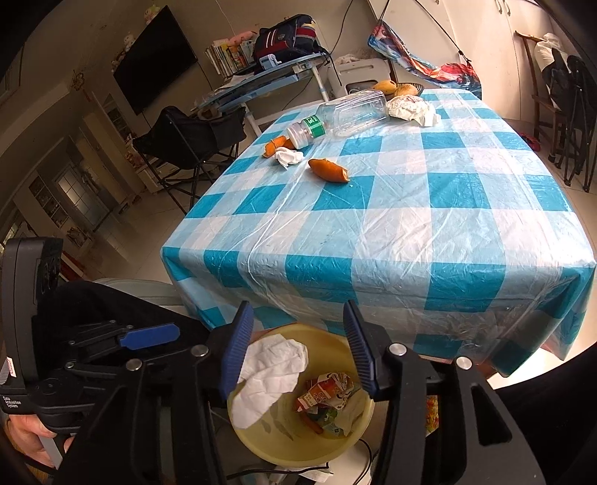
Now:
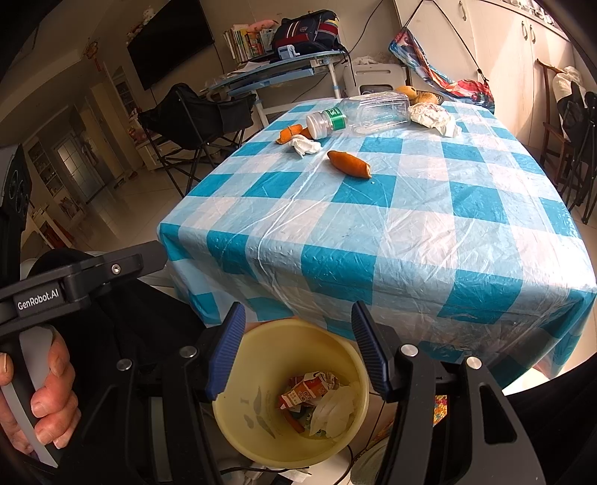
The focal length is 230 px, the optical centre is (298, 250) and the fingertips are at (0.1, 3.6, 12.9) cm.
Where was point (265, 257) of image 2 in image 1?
[254, 270]
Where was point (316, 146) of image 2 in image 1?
[299, 156]
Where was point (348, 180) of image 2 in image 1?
[328, 186]
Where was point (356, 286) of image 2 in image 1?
[339, 288]
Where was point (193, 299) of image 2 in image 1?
[202, 314]
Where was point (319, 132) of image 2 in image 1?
[300, 142]
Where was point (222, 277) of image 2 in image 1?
[223, 291]
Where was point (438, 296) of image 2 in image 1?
[418, 290]
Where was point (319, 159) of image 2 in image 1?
[302, 168]
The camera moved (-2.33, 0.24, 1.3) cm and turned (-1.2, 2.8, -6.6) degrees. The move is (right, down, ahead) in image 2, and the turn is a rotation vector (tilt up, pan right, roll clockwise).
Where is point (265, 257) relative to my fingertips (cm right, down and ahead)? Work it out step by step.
In image 1: (254, 270)
Lens distortion: small
Corrected for the turn = (254, 270) rotated by (1.2, -2.8, 6.6) degrees = (241, 259)
Disparity in x = 241 - 265 = -24 px
Pixels from centre = 241 - 298 = -57 px
Depth = (focal length × move right - pixels from centre × move ahead) / disparity = (230 × (-2.33) - (-57) × 1.3) / (-24) = (-535.9 - (-74.1)) / (-24) = -461.8 / (-24) = 19.2 cm
Right of the camera = (x - centre x) × depth / focal length = (265 - 298) × 19.2 / 230 = -2.8 cm
Down from the camera = (y - centre y) × depth / focal length = (257 - 250) × 19.2 / 230 = 0.6 cm
From the fingertips = (right, down, depth) - fingertips = (-2.8, 0.6, 19.2) - (0.1, 3.6, 12.9) = (-2.9, -3.0, 6.3) cm
Between the fingers? no
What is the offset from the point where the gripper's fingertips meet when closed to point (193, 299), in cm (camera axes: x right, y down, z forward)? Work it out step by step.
In image 1: (202, 314)
Lens distortion: too large to triangulate
Depth by eye ≈ 31.9 cm
Right of the camera ≈ -16.0 cm
Down from the camera ≈ 7.5 cm
From the fingertips = (right, down, depth) - fingertips = (-16.0, 7.5, 31.9) - (0.1, 3.6, 12.9) = (-16.1, 3.9, 19.0) cm
Between the fingers? no
